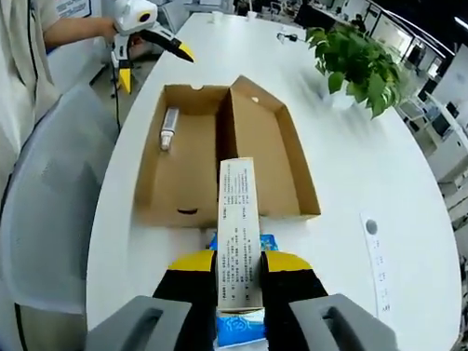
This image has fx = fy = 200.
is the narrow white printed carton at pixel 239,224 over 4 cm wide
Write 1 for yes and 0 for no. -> 0
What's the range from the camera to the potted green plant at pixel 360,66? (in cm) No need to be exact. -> about 44 cm
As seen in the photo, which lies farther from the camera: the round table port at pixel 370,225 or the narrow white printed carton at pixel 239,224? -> the round table port
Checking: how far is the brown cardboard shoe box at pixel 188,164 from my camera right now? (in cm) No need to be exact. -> about 39 cm
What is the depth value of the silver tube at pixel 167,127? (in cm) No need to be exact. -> about 40 cm
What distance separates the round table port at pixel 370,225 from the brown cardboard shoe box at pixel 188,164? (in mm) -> about 440 mm
